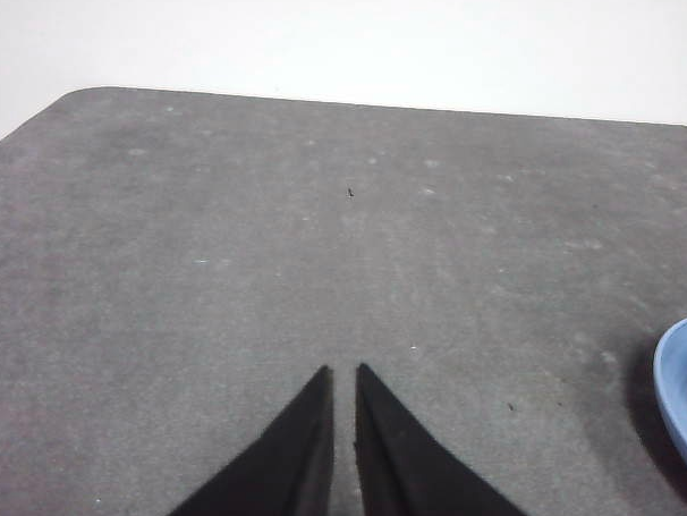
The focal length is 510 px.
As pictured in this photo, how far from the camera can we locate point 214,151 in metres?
0.537

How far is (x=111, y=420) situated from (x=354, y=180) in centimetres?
32.2

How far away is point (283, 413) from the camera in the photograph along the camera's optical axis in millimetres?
97

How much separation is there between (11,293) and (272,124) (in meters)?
0.372

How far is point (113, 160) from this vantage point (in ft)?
1.632

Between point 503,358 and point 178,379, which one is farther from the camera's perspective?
point 503,358

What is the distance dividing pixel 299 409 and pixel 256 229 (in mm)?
323

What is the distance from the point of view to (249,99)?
27.45 inches

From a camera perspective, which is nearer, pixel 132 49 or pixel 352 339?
pixel 352 339

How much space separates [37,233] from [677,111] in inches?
32.54

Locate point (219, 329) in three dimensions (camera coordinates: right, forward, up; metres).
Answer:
(-0.075, 0.310, -0.043)

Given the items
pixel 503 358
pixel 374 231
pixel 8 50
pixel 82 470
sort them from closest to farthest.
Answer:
1. pixel 82 470
2. pixel 503 358
3. pixel 374 231
4. pixel 8 50

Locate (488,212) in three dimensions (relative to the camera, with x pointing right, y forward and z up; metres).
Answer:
(0.132, 0.470, 0.042)

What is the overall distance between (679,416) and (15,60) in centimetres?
78.3

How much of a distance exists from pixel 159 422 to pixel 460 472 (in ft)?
0.689

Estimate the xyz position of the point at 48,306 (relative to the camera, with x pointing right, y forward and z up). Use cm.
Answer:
(-17.9, 31.5, -3.0)

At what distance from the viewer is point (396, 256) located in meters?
0.395

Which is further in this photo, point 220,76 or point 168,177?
point 220,76

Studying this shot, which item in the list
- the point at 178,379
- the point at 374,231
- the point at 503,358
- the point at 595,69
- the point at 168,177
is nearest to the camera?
the point at 178,379

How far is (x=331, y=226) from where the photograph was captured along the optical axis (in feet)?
1.399

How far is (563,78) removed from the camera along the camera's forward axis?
0.715 metres

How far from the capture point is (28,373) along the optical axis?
27.0 centimetres

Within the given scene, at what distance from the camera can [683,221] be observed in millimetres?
488
